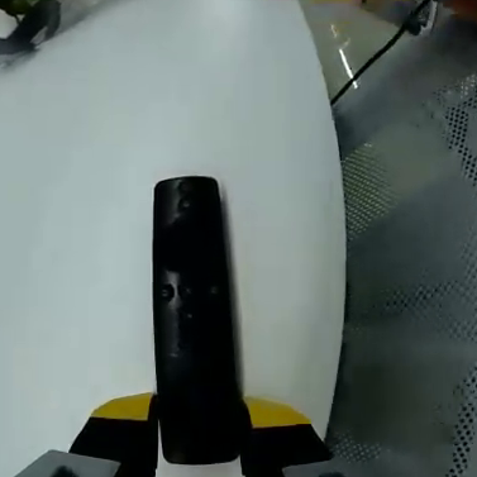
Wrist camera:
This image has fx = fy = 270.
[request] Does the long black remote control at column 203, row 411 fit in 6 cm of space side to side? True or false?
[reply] True
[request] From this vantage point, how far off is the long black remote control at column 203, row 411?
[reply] 4.0 in
